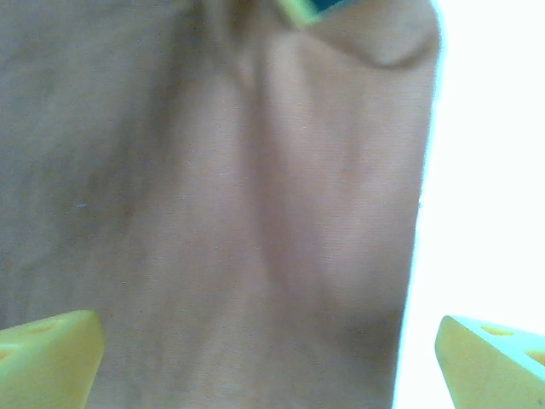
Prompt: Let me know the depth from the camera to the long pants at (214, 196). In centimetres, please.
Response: 13 centimetres

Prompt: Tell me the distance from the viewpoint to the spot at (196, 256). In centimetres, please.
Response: 14 centimetres

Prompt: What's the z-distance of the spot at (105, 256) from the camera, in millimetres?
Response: 139 millimetres

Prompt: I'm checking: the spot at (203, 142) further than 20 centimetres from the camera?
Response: no

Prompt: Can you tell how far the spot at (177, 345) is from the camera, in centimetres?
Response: 14 centimetres

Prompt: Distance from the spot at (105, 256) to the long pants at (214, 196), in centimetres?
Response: 5 centimetres

